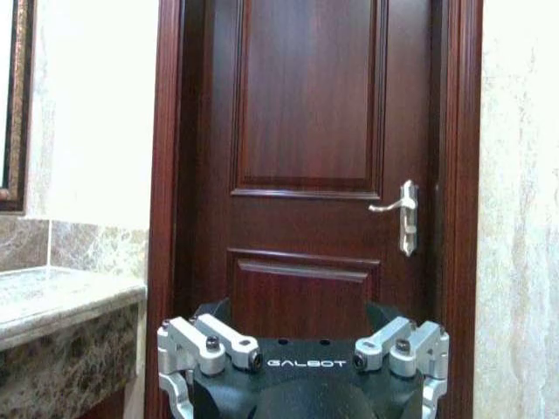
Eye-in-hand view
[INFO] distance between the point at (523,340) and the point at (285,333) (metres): 0.544
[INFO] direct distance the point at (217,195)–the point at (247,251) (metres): 0.158
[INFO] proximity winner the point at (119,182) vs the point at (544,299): point at (544,299)
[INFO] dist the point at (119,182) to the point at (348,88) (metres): 0.705
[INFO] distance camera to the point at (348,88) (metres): 0.775
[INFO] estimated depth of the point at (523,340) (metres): 0.579
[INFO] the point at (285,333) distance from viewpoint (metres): 0.806
